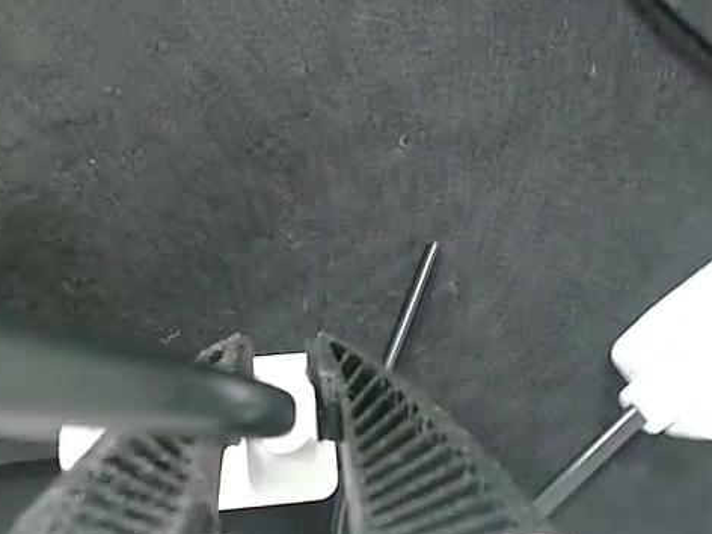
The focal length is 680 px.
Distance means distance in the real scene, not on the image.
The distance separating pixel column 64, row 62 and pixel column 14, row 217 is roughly 1.6 inches.
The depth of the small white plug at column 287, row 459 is 4.6 inches.
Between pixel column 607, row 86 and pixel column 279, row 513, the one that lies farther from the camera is pixel column 607, row 86.
